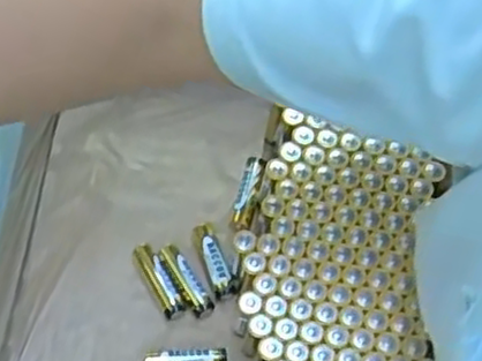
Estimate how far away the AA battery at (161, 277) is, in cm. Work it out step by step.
Endpoints: (139, 245), (176, 317)
Actual span ≈ 5.0 cm
Span in the image = √((176 - 139)² + (317 - 245)²) = 81 px
Focal length ≈ 790 px
Distance = focal length × actual span / span in the image = 790 × 5.0 / 81 = 48.8 cm
